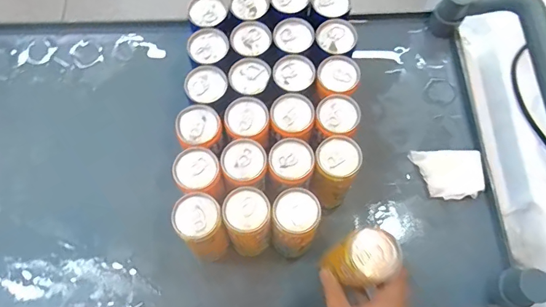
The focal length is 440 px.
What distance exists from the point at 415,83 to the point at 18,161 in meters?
0.653

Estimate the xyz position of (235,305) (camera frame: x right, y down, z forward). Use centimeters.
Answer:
(-5.1, 20.7, 59.8)

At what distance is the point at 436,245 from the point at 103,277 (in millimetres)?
482

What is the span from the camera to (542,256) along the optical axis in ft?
2.041

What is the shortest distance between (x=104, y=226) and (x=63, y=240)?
0.212 feet

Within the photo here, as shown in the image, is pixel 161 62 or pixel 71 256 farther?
pixel 161 62

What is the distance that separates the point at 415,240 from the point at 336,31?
32.8 centimetres

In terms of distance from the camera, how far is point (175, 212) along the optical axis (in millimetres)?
504

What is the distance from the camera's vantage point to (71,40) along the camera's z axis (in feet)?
2.476

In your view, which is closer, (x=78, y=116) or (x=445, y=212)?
(x=445, y=212)

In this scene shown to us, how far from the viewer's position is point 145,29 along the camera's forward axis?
760mm

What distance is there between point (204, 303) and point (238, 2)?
0.418 meters

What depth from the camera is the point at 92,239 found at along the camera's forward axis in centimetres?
65.9

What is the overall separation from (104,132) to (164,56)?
0.160 meters

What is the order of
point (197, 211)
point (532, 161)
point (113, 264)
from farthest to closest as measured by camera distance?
point (532, 161) → point (113, 264) → point (197, 211)

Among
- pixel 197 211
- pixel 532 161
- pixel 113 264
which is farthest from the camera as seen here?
pixel 532 161

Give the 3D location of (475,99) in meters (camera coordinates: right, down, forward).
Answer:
(0.332, -0.088, 0.723)

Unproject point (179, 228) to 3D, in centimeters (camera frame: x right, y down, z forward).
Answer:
(-10.6, 8.4, 49.7)

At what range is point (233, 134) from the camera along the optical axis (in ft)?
1.797

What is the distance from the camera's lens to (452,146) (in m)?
0.686

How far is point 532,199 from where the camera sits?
0.661 metres

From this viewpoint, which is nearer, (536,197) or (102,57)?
(536,197)

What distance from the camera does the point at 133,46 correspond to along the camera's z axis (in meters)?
0.754
